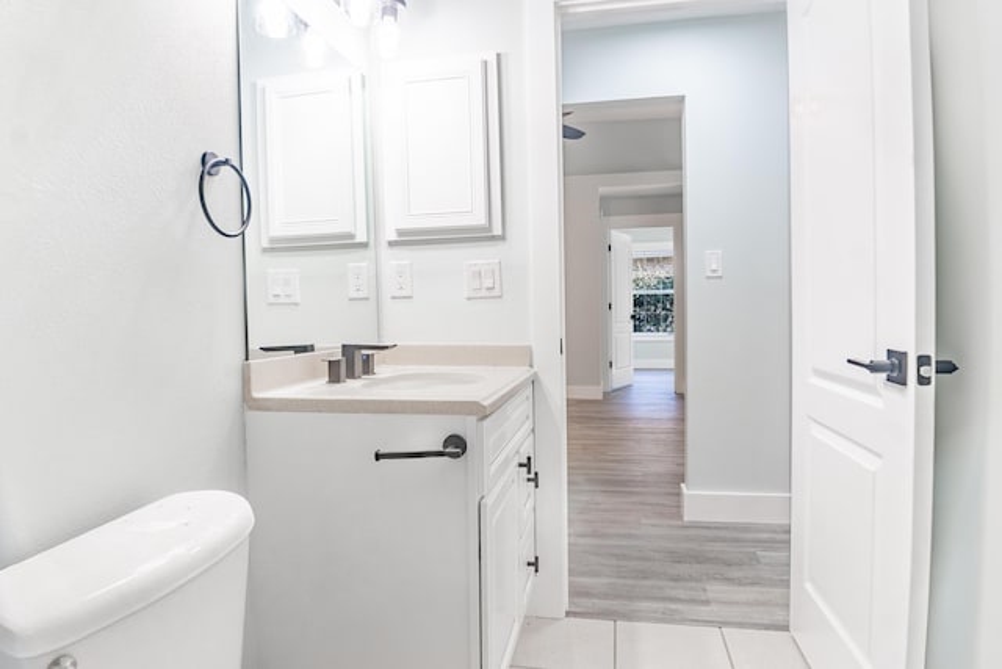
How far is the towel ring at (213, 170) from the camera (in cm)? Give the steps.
Edge pixels: (214, 152), (229, 239)
Actual size: about 18.9 cm
Size in pixels = sqrt((229 - 214)^2 + (239 - 152)^2) = 88 px
Focal length: about 560 px
Depth = focal length * actual size / size in pixels = 560 * 18.9 / 88 = 120.3 cm
